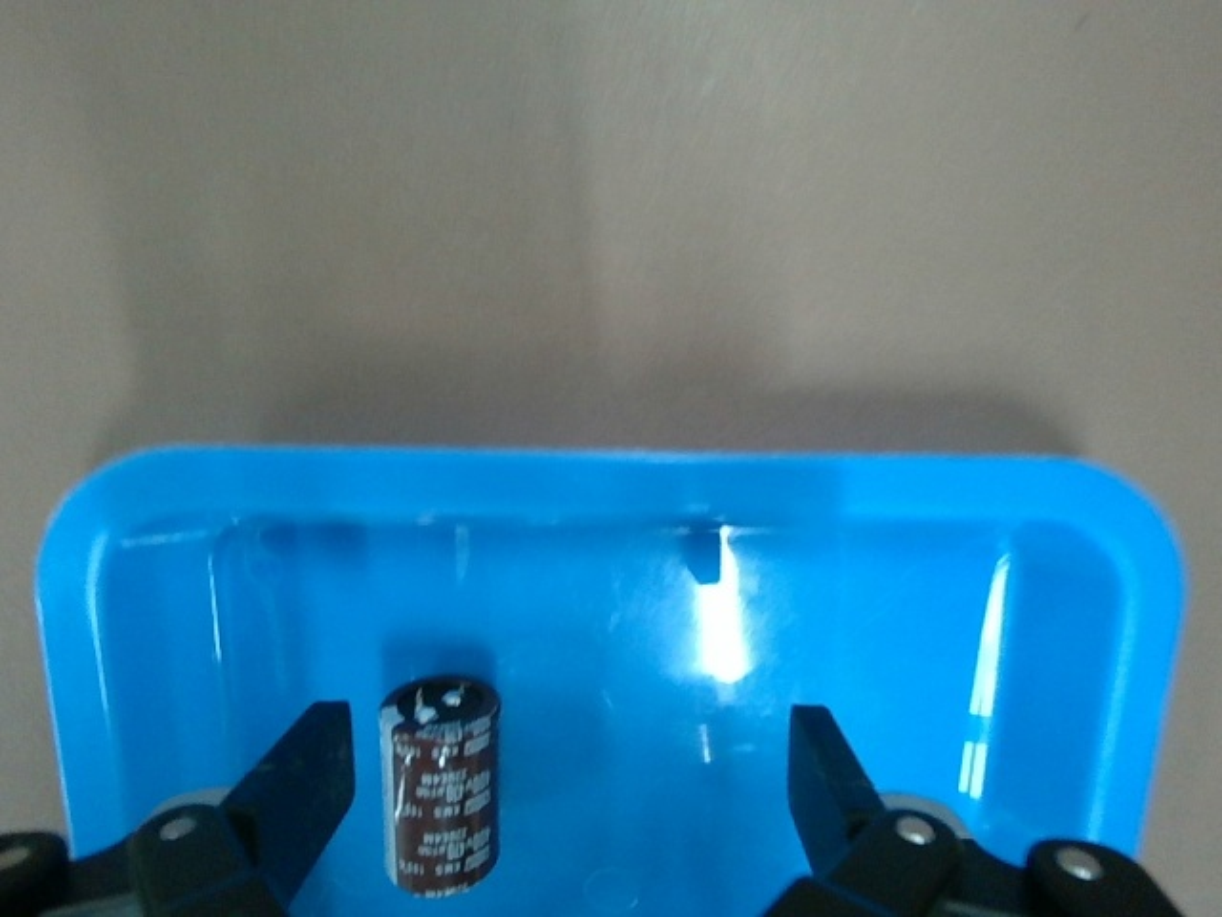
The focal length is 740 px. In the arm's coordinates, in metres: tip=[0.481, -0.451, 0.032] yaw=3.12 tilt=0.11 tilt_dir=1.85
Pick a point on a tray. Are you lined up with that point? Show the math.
Tray: pixel (978, 610)
Where the gripper would land: (574, 667)
Error right in the picture ≈ 0.111 m
Error up in the picture ≈ 0.012 m
Picture right, in the arm's axes = (cos(yaw), sin(yaw)) = (cos(3.12), sin(3.12)) = (-1.000, 0.022)
Picture up, in the arm's axes = (-sin(yaw), cos(yaw)) = (-0.022, -1.000)
Move = error right × picture right + error up × picture up = 0.111 × (-1.000, 0.022) + 0.012 × (-0.022, -1.000) = (-0.111, -0.010) m
Target = tip + move = (0.481, -0.451) + (-0.111, -0.010) = (0.370, -0.461) m
Distance to move = √((-0.111)² + (-0.010)²) = 0.111 m
Lined up (within 0.02 m)? 0.111 ≥ 0.02, so no
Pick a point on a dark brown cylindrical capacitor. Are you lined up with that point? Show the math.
Dark brown cylindrical capacitor: pixel (440, 721)
Where the gripper would land: (574, 667)
Error right in the picture ≈ -0.033 m
Error up in the picture ≈ -0.002 m
Picture right, in the arm's axes = (cos(yaw), sin(yaw)) = (cos(3.12), sin(3.12)) = (-1.000, 0.022)
Picture up, in the arm's axes = (-sin(yaw), cos(yaw)) = (-0.022, -1.000)
Move = error right × picture right + error up × picture up = -0.033 × (-1.000, 0.022) + (-0.002) × (-0.022, -1.000) = (0.033, 0.001) m
Target = tip + move = (0.481, -0.451) + (0.033, 0.001) = (0.514, -0.450) m
Distance to move = √(0.033² + 0.001²) = 0.033 m
Lined up (within 0.02 m)? 0.033 ≥ 0.02, so no
